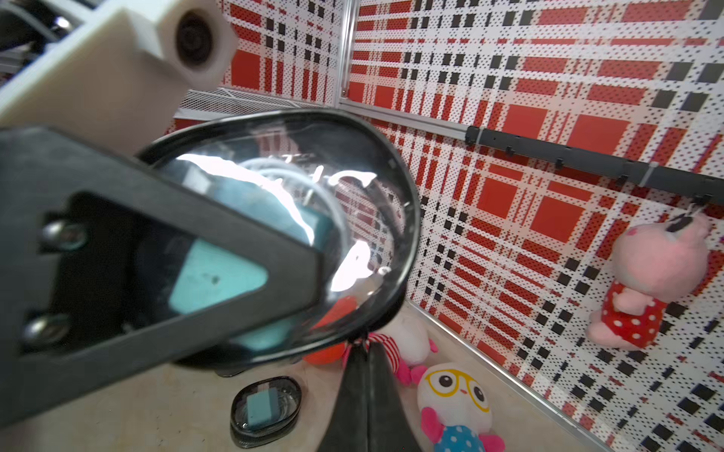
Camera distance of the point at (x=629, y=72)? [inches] Depth: 15.3 inches.
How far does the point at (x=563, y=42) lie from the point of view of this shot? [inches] 17.2 inches.
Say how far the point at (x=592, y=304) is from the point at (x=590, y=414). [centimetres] Around 22.5 centimetres.
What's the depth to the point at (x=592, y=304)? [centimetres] It's about 48.3 centimetres away.
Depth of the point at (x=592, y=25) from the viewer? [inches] Approximately 16.1 inches.
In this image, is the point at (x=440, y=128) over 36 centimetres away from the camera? Yes
